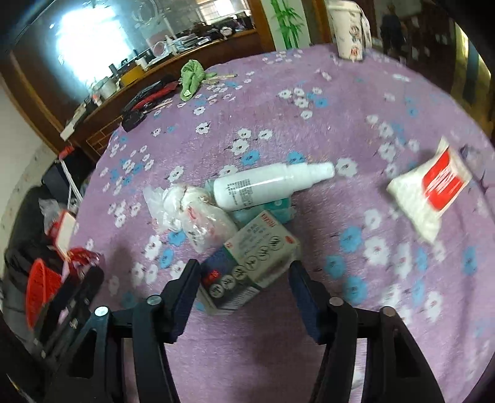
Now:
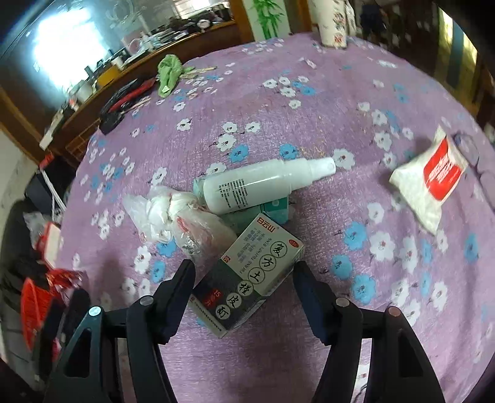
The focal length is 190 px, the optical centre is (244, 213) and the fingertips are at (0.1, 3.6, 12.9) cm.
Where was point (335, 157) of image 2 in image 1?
[339, 166]
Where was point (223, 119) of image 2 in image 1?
[239, 126]
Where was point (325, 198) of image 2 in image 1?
[325, 202]
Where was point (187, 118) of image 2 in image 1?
[205, 122]
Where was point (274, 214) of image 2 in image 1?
[277, 213]
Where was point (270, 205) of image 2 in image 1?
[273, 204]
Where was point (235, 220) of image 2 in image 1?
[240, 217]
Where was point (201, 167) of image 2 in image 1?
[215, 168]
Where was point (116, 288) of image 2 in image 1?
[125, 272]
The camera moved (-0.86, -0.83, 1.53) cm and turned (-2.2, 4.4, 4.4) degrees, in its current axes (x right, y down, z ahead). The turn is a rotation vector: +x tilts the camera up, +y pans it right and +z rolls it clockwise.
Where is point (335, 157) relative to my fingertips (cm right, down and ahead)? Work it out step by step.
In image 1: (339, 166)
Lens distortion: noticeable, but triangulation still works here
Corrected for the turn = (339, 166) rotated by (2.2, -4.4, -4.4) degrees = (318, 153)
Disparity in x = 318 - 335 = -17 px
Pixels from centre = 318 - 244 = 74 px
Depth = (focal length * move right - pixels from centre * move ahead) / disparity = (190 * (-0.86) - 74 * 1.53) / (-17) = (-163.4 - 113.22) / (-17) = -276.62 / (-17) = 16.3 cm
Right of the camera ≈ 8.9 cm
Down from the camera ≈ -5.4 cm
From the fingertips = (right, down, depth) - fingertips = (8.9, -5.4, 16.3) - (0.1, 3.6, 12.9) = (8.8, -9.0, 3.4) cm
If I closed now, would that point be between the fingertips? no
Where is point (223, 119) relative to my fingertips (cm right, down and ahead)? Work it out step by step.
In image 1: (239, 126)
Lens distortion: small
Corrected for the turn = (239, 126) rotated by (2.2, -4.4, -4.4) degrees = (217, 118)
Disparity in x = 217 - 223 = -6 px, too small to triangulate
Depth by eye ≈ 23.2 cm
Right of the camera ≈ -2.8 cm
Down from the camera ≈ -12.6 cm
From the fingertips = (right, down, depth) - fingertips = (-2.8, -12.6, 23.2) - (0.1, 3.6, 12.9) = (-2.9, -16.2, 10.3) cm
If I closed now, would that point be between the fingertips? no
